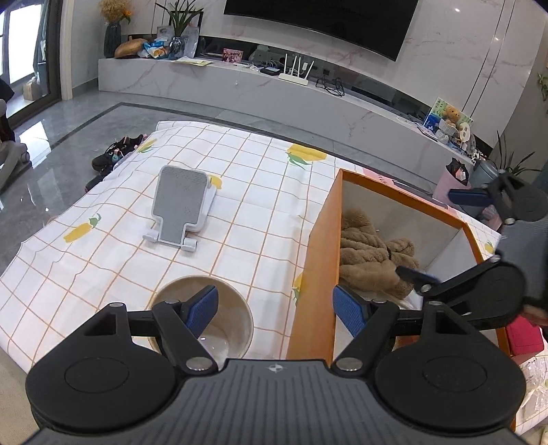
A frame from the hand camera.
Q: Which is at a greater distance from the camera, point <399, 133> or point <220, 189>? Tell me briefly.
A: Of point <399, 133> and point <220, 189>, the more remote from the camera is point <399, 133>.
Q: Which is at a greater distance from the camera, point <211, 54> or point <74, 121>? Tell me briefly.
A: Of point <211, 54> and point <74, 121>, the more remote from the camera is point <211, 54>.
Q: Which is at a greater distance from the camera, point <345, 303> or point <314, 188>? Tell me briefly.
A: Of point <345, 303> and point <314, 188>, the more remote from the camera is point <314, 188>.
Q: Find the depth of point <252, 193>. Round it. Tell me briefly.
A: Point <252, 193> is at a depth of 40 cm.
Q: What is the distance between point <314, 188> and point <211, 54>, measured point to point? Round it. Tell me briefly.
A: Taking depth into account, point <314, 188> and point <211, 54> are 176 cm apart.
